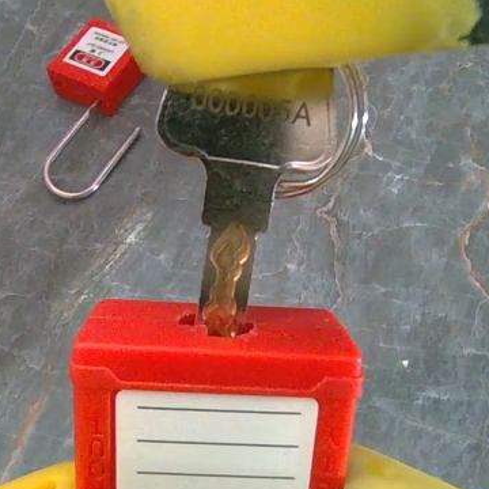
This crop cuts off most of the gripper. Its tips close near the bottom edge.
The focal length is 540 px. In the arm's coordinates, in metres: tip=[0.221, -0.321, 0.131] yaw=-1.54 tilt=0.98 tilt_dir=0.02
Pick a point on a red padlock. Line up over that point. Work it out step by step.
Red padlock: at (218, 472)
Going straight down, the gripper lands at: (209, 480)
Gap right in the picture ~ 0.001 m
Gap up in the picture ~ -0.003 m
Picture right, in the arm's axes = (cos(yaw), sin(yaw)) = (cos(-1.54), sin(-1.54)) = (0.031, -1.000)
Picture up, in the arm's axes = (-sin(yaw), cos(yaw)) = (1.000, 0.031)
Move = gap right * picture right + gap up * picture up = 0.001 * (0.031, -1.000) + (-0.003) * (1.000, 0.031) = (-0.003, -0.001) m
Goal = tip + move = (0.221, -0.321) + (-0.003, -0.001) = (0.218, -0.322) m
Length of the move = sqrt((-0.003)**2 + (-0.001)**2) = 0.003 m
Lined up before the move (within 0.02 m)? 0.003 < 0.02, so yes
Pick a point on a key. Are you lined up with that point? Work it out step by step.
Key: at (230, 213)
Going straight down, the gripper lands at: (209, 480)
Gap right in the picture ~ 0.004 m
Gap up in the picture ~ 0.027 m
Picture right, in the arm's axes = (cos(yaw), sin(yaw)) = (cos(-1.54), sin(-1.54)) = (0.031, -1.000)
Picture up, in the arm's axes = (-sin(yaw), cos(yaw)) = (1.000, 0.031)
Move = gap right * picture right + gap up * picture up = 0.004 * (0.031, -1.000) + 0.027 * (1.000, 0.031) = (0.027, -0.003) m
Goal = tip + move = (0.221, -0.321) + (0.027, -0.003) = (0.248, -0.324) m
Length of the move = sqrt(0.027**2 + (-0.003)**2) = 0.027 m
Lined up (within 0.02 m)? 0.027 >= 0.02, so no
